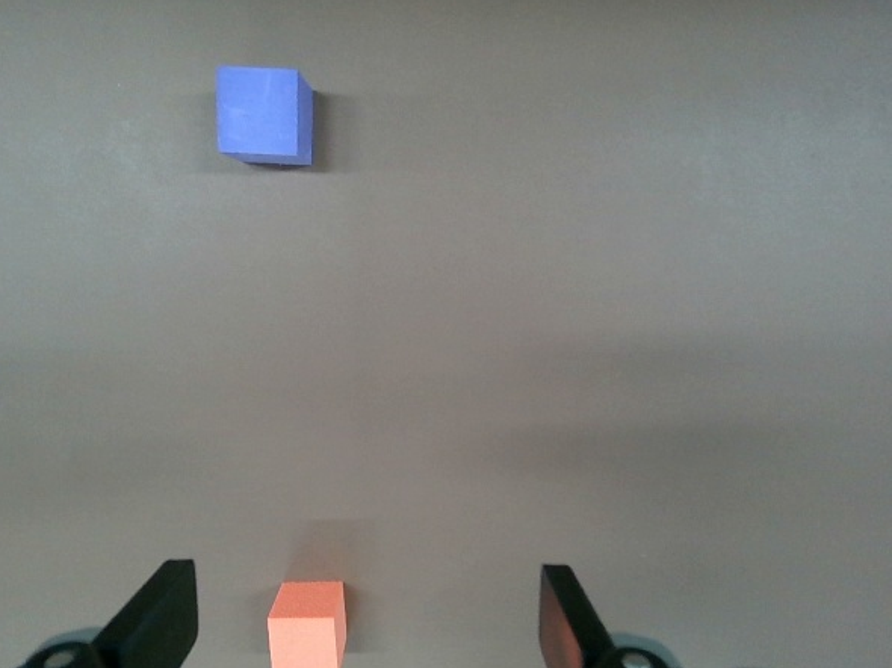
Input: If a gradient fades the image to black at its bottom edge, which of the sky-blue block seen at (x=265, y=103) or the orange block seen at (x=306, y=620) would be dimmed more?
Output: the orange block
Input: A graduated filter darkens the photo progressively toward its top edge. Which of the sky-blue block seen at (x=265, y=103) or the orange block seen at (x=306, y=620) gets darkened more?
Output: the sky-blue block
